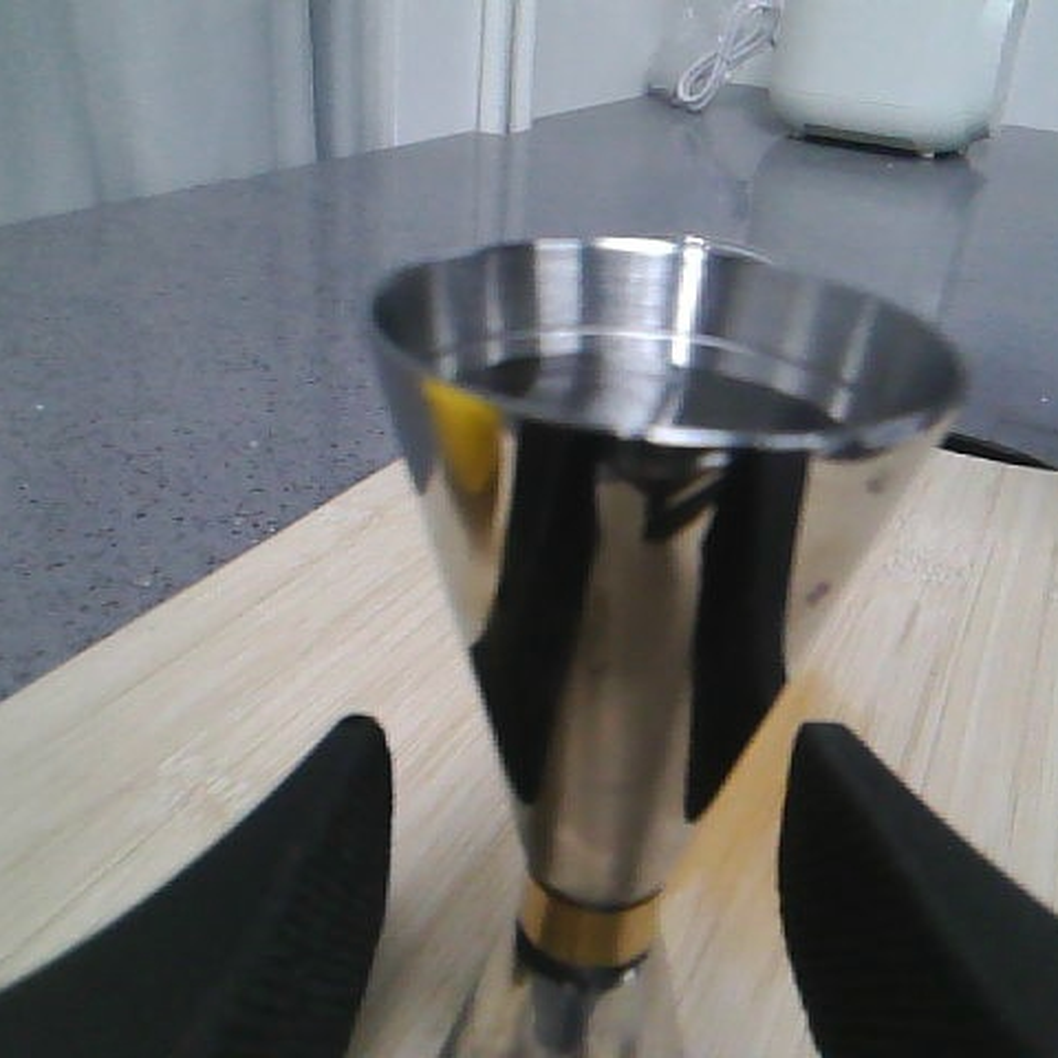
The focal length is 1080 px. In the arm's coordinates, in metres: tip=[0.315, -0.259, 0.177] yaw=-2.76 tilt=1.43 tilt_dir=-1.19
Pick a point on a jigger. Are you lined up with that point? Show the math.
Jigger: at (666, 435)
Going straight down, the gripper lands at: (592, 792)
Gap right in the image ~ 0.002 m
Gap up in the image ~ -0.025 m (measured in the arm's xy plane; from this camera angle, the point appears above the landing spot)
Image right, in the arm's axes = (cos(yaw), sin(yaw)) = (cos(-2.76), sin(-2.76)) = (-0.928, -0.372)
Image up, in the arm's axes = (-sin(yaw), cos(yaw)) = (0.372, -0.928)
Move = gap right * image right + gap up * image up = 0.002 * (-0.928, -0.372) + (-0.025) * (0.372, -0.928) = (-0.011, 0.022) m
New position = tip + move = (0.315, -0.259) + (-0.011, 0.022) = (0.304, -0.237) m
Distance to move = sqrt((-0.011)**2 + 0.022**2) = 0.025 m
Lined up (within 0.02 m)? 0.025 >= 0.02, so no
